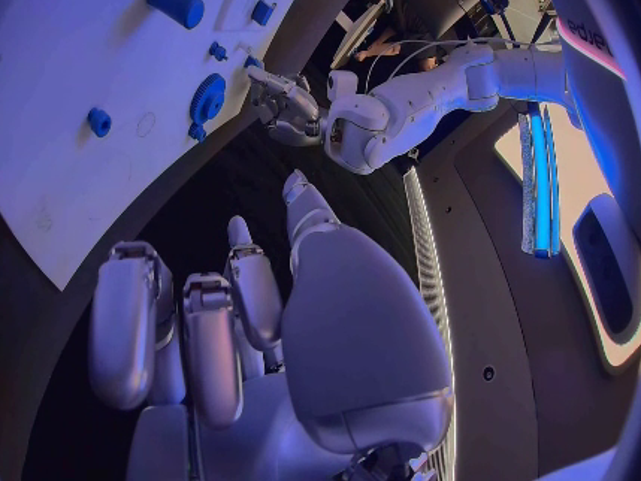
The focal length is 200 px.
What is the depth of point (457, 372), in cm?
98.6
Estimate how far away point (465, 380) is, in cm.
92.0
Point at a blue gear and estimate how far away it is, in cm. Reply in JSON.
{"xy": [208, 100], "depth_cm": 21.3}
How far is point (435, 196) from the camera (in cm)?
201.7
